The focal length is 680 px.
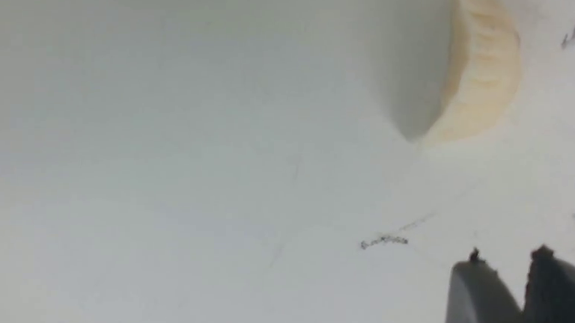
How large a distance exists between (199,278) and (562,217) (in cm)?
12.6

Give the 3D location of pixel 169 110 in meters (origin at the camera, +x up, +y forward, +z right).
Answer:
(0.020, 0.256, -0.045)

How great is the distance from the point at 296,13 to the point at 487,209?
9.2 cm

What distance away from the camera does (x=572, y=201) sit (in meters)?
0.216

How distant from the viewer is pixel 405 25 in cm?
22.8

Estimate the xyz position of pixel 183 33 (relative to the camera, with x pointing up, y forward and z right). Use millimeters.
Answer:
(48, 253, -39)

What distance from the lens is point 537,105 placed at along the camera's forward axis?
0.217 meters

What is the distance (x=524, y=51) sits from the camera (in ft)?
0.715

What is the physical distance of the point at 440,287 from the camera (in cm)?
22.9

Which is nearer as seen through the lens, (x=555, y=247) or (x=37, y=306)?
(x=555, y=247)

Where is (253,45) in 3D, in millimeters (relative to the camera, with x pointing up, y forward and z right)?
(42, 244, -12)

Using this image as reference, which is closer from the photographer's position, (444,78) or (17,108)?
(444,78)

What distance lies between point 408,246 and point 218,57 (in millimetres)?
95

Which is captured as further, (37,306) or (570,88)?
(37,306)

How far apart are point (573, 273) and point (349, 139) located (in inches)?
4.94

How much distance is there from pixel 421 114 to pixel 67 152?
0.462 ft

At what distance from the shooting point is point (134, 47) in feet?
0.851

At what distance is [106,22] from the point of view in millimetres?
263

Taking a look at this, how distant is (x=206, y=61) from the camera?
25.0 centimetres

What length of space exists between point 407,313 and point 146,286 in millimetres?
100

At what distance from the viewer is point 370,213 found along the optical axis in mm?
235
